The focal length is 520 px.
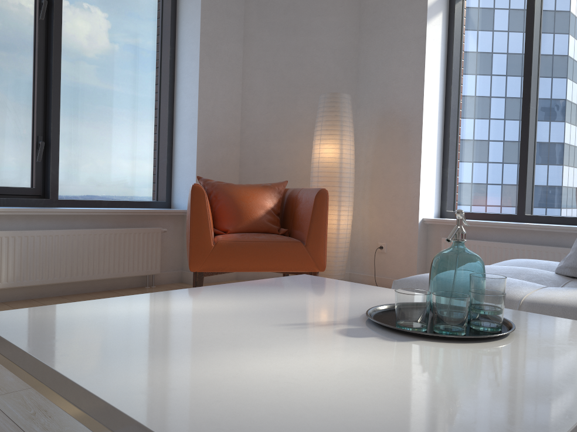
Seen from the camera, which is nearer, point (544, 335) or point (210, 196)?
point (544, 335)

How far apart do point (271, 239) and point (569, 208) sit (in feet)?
7.17

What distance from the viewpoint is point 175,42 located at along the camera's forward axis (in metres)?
4.36

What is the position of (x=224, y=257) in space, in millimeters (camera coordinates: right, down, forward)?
(-387, 252, 3168)

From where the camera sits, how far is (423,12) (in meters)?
4.03

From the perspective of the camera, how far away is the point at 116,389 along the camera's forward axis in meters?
0.73

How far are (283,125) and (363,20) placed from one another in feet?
3.69

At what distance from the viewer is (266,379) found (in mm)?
796

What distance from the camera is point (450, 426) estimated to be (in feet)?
2.13

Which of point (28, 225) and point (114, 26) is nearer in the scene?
point (28, 225)

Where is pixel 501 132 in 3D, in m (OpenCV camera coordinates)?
(1.67, -0.66, 4.08)

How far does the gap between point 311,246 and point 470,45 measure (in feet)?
7.52

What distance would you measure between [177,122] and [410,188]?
1.99 metres

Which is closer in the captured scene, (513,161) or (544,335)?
(544,335)

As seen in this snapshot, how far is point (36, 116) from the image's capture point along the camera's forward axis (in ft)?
12.0

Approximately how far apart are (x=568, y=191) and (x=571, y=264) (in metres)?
1.77

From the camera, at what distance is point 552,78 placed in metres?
3.82

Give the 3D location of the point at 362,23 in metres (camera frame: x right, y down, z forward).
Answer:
(0.63, -1.65, 4.43)

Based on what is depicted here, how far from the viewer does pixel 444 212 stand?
4280mm

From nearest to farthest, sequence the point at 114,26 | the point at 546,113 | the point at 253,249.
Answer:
1. the point at 253,249
2. the point at 546,113
3. the point at 114,26

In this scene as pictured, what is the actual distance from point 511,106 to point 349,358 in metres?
3.68

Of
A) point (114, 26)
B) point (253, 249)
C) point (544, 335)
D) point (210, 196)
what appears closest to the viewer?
point (544, 335)

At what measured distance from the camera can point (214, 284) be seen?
167 inches
